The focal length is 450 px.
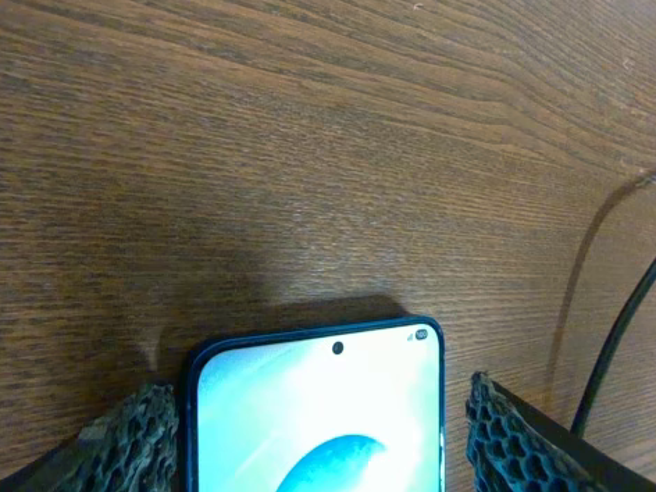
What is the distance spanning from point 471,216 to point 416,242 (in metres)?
0.028

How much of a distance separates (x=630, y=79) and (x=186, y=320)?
24.1 centimetres

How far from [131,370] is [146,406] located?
0.018 m

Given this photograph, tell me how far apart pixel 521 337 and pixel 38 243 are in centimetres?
16.0

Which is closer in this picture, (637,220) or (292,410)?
(292,410)

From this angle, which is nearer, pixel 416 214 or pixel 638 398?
pixel 416 214

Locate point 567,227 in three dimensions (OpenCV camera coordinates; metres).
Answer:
(0.102, -0.008, 0.191)

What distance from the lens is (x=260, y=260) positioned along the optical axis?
11.4 centimetres

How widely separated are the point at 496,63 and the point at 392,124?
0.195ft

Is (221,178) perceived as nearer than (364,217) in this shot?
Yes

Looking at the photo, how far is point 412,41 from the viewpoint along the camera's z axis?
143mm

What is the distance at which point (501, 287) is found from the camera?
0.166 m

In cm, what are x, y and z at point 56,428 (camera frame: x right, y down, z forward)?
(-5.4, 3.7, 8.9)

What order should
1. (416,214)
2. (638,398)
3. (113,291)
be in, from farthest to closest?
(638,398) > (416,214) > (113,291)

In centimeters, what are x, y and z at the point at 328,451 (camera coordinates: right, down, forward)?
(0.0, 5.2, 11.5)

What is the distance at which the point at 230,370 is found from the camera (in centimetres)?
10.1

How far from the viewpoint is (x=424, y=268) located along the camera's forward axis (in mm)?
145

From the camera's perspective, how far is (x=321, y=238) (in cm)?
12.4

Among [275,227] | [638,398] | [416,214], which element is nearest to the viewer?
[275,227]

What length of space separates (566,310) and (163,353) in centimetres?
16.3

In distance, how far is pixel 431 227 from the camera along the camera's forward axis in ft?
0.482

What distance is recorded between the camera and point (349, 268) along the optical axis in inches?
5.07

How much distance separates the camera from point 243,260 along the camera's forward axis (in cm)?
11.1
